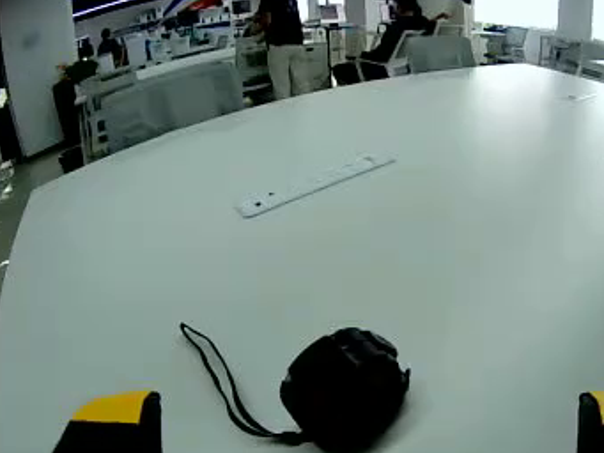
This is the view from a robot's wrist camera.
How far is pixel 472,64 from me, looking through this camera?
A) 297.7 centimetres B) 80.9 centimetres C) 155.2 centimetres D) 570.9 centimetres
C)

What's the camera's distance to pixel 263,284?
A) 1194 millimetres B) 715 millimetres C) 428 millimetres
C)

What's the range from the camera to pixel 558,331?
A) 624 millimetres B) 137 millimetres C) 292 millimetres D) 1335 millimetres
C)

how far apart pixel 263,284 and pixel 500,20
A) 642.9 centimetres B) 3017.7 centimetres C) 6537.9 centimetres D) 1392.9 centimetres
A)

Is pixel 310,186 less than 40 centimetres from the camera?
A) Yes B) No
B)

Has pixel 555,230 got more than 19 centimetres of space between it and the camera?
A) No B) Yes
B)

